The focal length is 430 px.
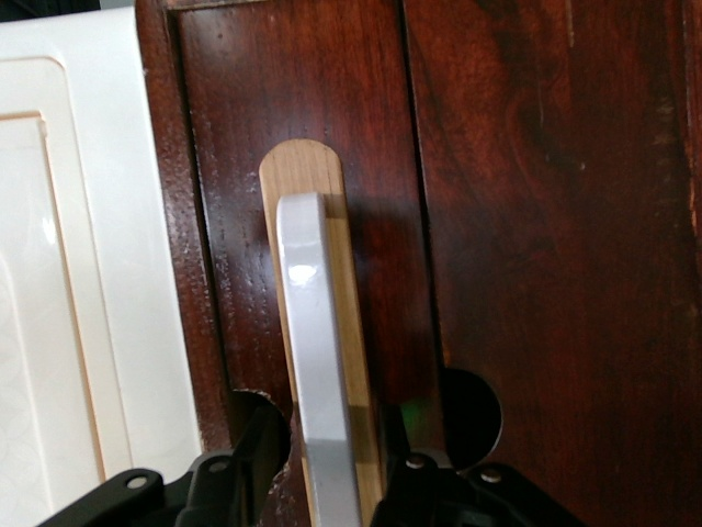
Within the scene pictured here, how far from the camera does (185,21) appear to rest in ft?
0.469

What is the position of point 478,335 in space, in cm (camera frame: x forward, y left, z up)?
(15.3, -4.5, -2.4)

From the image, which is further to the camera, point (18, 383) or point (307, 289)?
point (18, 383)

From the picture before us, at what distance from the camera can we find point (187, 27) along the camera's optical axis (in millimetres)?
143

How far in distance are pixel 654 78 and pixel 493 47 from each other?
55 millimetres

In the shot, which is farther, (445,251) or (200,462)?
(445,251)

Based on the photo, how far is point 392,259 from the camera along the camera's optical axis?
151 millimetres

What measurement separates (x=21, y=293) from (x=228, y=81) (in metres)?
0.111

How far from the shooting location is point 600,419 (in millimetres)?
156

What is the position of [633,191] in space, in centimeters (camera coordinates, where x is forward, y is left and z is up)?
(14.6, -9.7, 2.7)

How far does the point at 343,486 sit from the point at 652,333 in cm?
12.1

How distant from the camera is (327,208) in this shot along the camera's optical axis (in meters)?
0.144

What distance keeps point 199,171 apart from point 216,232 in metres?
0.022

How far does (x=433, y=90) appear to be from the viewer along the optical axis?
14.4 centimetres

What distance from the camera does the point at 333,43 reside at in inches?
5.62

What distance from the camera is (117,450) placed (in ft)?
0.545

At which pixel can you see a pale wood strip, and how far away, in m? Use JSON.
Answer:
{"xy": [357, 361], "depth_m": 0.143}
